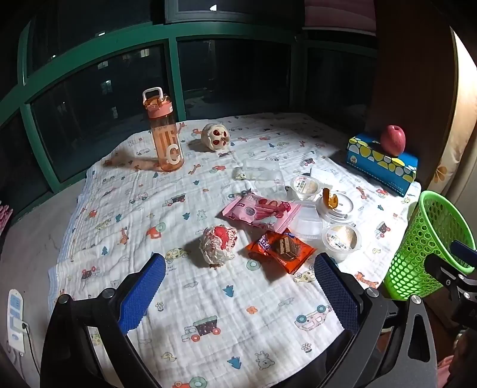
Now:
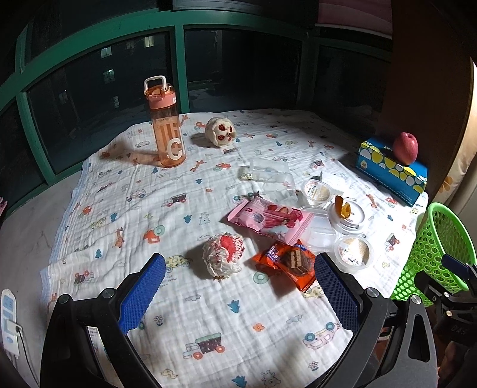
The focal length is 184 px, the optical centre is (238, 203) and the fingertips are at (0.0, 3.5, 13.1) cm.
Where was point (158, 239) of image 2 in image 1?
[159, 234]
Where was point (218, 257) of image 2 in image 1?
[213, 245]
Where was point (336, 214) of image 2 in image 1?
[324, 205]
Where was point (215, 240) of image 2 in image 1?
[210, 230]
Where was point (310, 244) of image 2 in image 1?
[298, 233]
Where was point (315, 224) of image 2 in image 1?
[302, 214]
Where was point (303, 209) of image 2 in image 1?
[292, 201]
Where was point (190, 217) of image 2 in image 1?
[189, 214]
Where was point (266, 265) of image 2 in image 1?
[258, 252]
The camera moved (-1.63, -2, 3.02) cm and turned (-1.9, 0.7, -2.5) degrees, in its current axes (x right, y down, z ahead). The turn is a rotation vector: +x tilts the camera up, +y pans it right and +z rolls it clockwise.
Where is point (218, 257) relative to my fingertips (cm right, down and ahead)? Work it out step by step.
Match in image 1: (213, 245)
Lens distortion: too large to triangulate
Depth ≈ 22.9 cm
Right of the camera ≈ -2.5 cm
Down from the camera ≈ 7.0 cm
Offset = (right, down, depth) − fingertips = (-2.5, 7.0, 22.9) − (0.0, 3.5, 13.1) = (-2.5, 3.5, 9.8) cm
Would closing now pinch that exact spot? no
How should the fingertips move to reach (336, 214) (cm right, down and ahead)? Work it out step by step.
Match in image 1: (324, 205)
Lens distortion: too large to triangulate
Depth ≈ 31.5 cm
Right of the camera ≈ 18.8 cm
Down from the camera ≈ 2.2 cm
Offset = (right, down, depth) − fingertips = (18.8, 2.2, 31.5) − (0.0, 3.5, 13.1) = (18.8, -1.3, 18.4) cm
Would closing now pinch that exact spot? no
